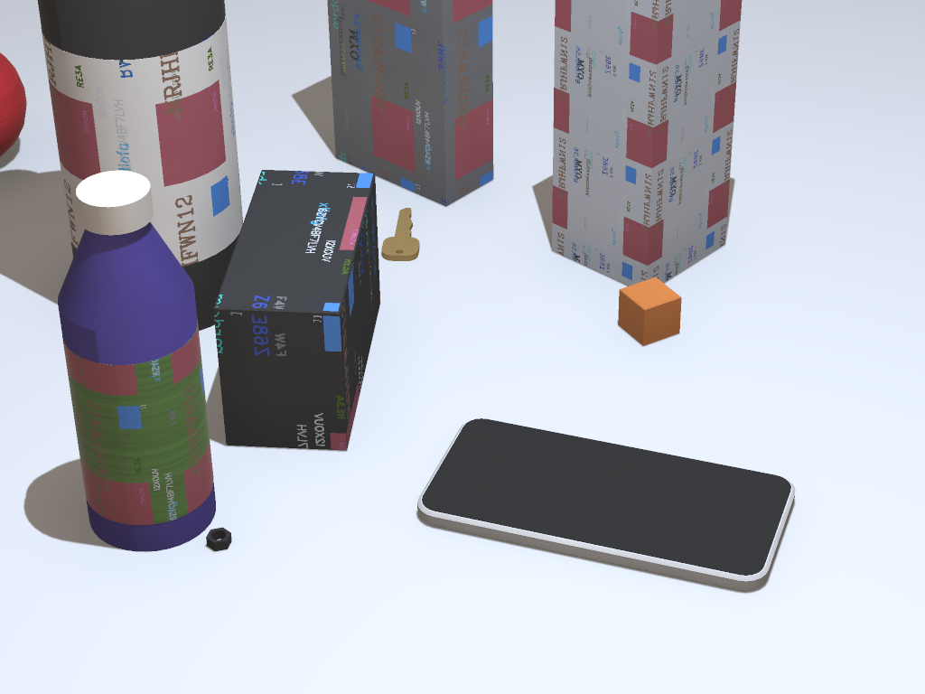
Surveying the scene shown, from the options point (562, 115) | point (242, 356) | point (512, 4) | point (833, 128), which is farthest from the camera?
point (512, 4)

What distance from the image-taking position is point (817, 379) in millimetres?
1010

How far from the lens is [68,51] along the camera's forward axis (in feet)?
3.174

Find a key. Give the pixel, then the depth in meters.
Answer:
[401,240], 1.116 meters

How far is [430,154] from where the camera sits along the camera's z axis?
1142 mm

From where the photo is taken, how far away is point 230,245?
1.046 metres

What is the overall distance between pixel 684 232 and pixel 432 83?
160 millimetres

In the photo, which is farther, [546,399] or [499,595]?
[546,399]

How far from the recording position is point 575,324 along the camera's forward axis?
1.052 metres

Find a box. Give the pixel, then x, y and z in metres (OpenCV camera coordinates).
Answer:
[299, 310], at (-0.073, -0.016, 0.925)

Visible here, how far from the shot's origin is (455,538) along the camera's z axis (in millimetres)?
912

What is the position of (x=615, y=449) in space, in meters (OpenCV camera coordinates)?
(0.070, 0.047, 0.951)

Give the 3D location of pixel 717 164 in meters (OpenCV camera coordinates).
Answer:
(0.133, -0.095, 1.077)

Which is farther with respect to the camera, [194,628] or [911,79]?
[911,79]

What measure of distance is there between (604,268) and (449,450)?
18.2 cm

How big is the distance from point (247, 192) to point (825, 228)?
0.322m

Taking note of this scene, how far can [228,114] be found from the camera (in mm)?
1014

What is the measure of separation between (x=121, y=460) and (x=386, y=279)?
0.250m

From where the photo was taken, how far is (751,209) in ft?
3.761
